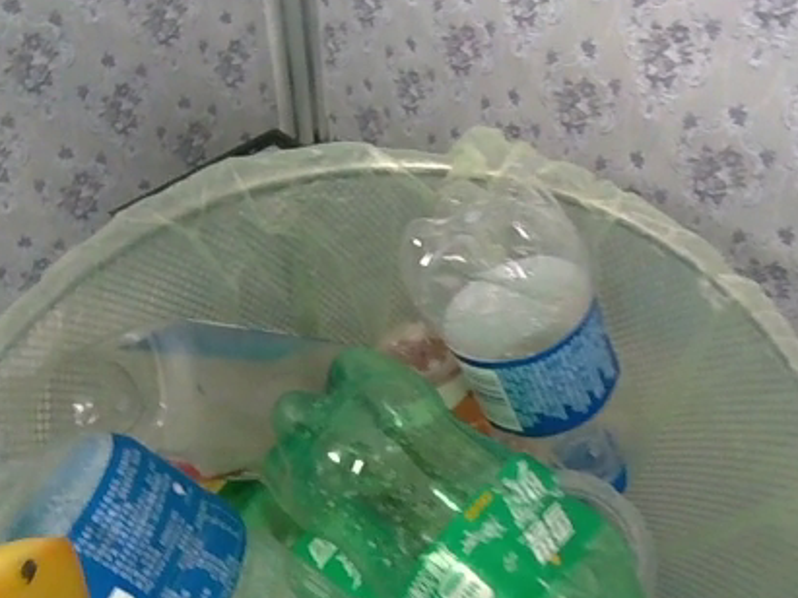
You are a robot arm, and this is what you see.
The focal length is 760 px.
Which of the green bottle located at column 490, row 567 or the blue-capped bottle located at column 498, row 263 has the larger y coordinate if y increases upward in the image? the blue-capped bottle
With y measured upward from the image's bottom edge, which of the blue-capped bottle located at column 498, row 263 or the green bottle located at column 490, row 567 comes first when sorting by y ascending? the green bottle
